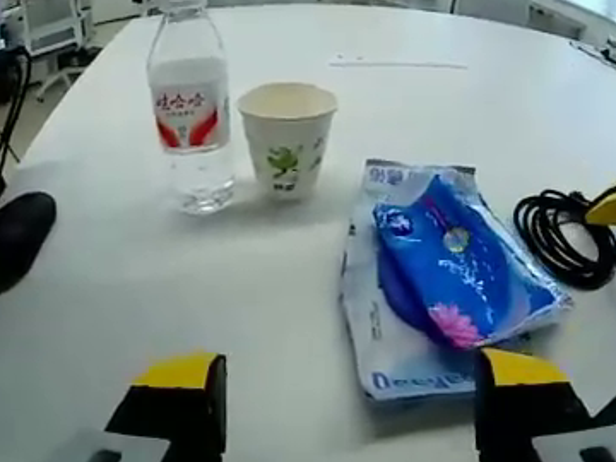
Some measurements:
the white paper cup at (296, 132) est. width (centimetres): 5.6
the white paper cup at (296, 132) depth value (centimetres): 24.3
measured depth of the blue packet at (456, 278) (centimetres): 20.9
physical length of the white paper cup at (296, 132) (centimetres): 9.4
